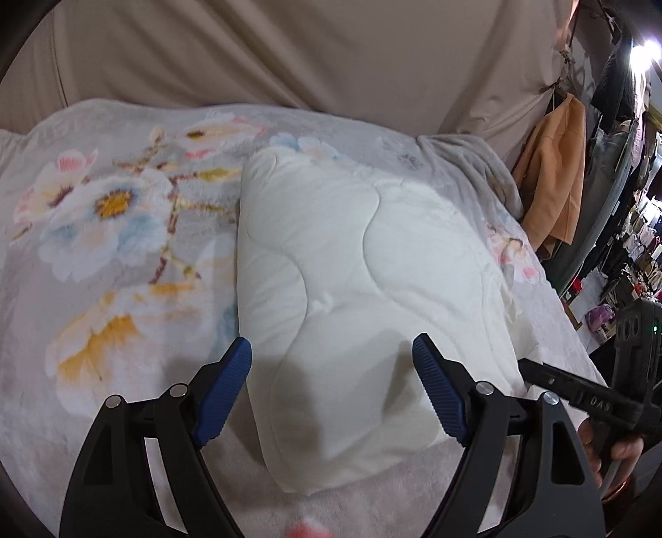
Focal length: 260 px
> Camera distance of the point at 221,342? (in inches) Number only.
8.1
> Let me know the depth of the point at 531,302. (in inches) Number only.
15.1
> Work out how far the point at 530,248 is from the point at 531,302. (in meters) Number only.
0.235
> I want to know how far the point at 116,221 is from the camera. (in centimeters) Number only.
24.0
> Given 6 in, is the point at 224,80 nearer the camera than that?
no
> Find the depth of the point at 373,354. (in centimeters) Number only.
13.1
